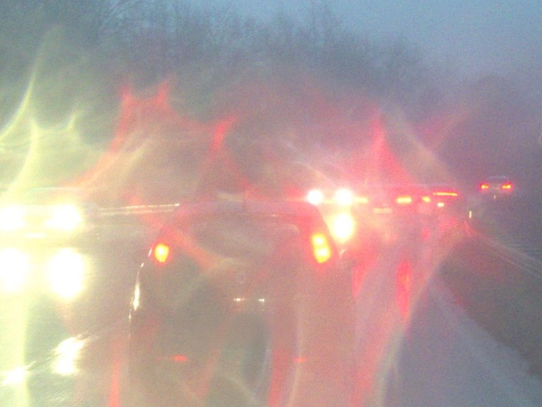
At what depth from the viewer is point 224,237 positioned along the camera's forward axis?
13.8 metres

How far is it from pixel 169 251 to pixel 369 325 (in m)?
1.47

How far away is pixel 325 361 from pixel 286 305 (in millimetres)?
462

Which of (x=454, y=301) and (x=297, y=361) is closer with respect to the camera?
(x=297, y=361)

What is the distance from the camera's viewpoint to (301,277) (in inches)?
541

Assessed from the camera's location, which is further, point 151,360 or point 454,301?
point 454,301

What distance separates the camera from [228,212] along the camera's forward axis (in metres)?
13.9

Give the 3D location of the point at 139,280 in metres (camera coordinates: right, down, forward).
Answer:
(-0.88, 0.51, 13.81)

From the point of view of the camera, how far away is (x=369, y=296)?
13.8 metres

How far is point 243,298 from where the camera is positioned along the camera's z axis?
45.0ft

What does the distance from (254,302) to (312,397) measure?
74cm

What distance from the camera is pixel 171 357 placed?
45.0 feet

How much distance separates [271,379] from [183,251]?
1.06 meters

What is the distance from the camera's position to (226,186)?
14.0 meters

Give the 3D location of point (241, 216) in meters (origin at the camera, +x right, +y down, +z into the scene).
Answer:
(-0.20, 0.09, 14.06)

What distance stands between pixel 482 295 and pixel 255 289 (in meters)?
6.88

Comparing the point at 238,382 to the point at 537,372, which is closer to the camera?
the point at 238,382

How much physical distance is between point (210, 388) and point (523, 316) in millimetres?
7086

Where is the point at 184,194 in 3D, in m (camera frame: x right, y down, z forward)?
(-0.59, -0.06, 13.94)

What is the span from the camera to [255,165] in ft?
45.0

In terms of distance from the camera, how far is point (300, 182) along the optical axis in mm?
13868
